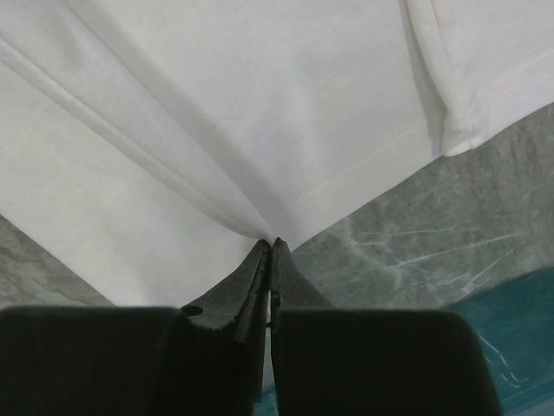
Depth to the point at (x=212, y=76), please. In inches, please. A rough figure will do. 5 in
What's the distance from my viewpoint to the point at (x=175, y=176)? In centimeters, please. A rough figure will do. 15 cm
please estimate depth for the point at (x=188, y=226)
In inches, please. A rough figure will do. 7 in
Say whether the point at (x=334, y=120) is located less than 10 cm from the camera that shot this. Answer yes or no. no
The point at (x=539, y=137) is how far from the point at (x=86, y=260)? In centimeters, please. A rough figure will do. 26 cm
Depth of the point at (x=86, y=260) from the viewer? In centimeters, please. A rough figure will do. 16 cm
